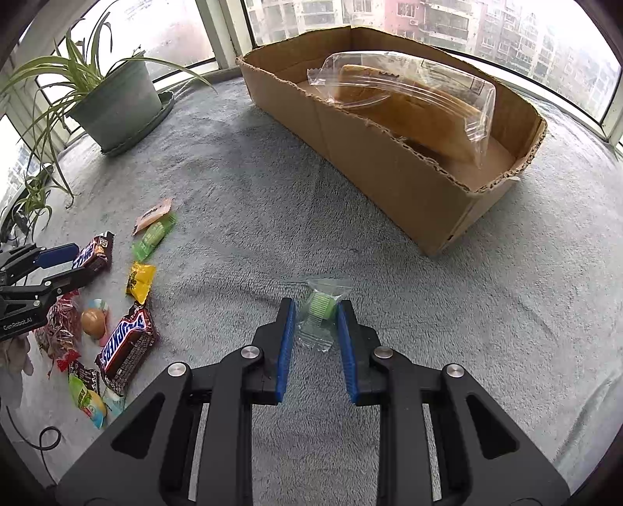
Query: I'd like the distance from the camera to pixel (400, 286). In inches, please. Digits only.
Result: 5.0
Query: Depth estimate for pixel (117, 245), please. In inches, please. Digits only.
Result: 6.7
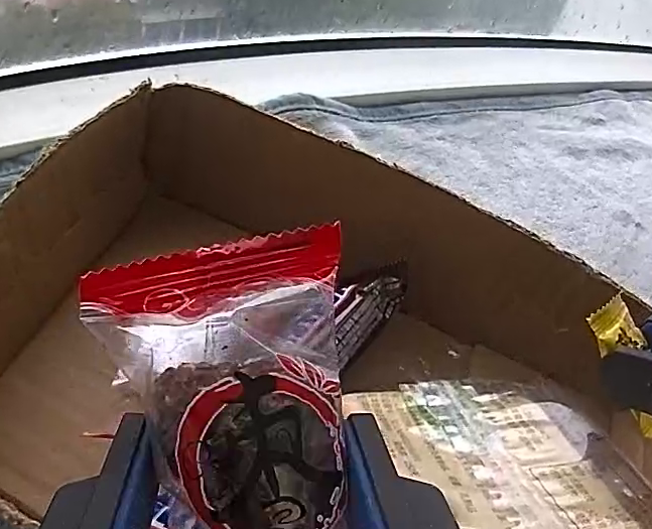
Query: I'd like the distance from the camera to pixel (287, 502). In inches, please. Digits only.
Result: 3.9
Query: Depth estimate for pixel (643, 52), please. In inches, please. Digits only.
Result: 21.6
